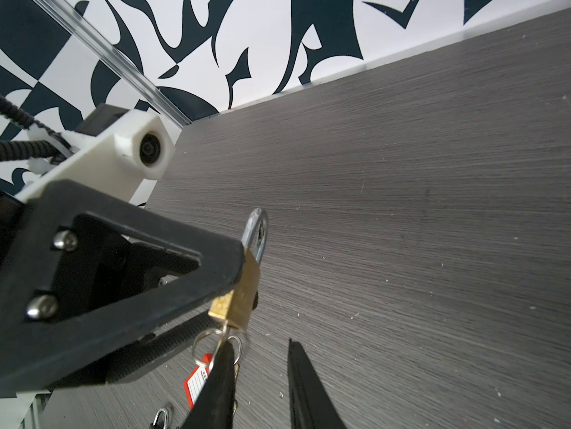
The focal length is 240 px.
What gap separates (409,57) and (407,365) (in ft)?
1.108

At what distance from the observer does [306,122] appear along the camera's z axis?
39.0cm

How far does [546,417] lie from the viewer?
157mm

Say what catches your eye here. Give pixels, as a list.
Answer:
- key [223, 330]

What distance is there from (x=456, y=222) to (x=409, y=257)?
0.155 feet

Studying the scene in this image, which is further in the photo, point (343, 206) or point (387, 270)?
point (343, 206)

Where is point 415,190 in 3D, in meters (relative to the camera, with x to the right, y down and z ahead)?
(0.129, -0.022, 0.254)

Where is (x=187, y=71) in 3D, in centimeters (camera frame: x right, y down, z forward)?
(-23.1, -31.2, 54.3)

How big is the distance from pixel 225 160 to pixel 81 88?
1.328 feet

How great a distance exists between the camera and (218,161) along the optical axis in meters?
0.485

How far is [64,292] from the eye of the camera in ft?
0.244

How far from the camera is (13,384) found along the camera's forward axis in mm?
58

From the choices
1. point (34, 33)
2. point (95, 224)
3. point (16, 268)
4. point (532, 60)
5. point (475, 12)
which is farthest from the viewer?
point (34, 33)

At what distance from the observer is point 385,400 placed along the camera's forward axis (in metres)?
0.194

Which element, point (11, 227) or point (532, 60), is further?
point (532, 60)

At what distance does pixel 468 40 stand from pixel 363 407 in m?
0.376

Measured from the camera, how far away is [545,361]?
16.6 cm

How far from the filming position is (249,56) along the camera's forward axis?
0.462 meters
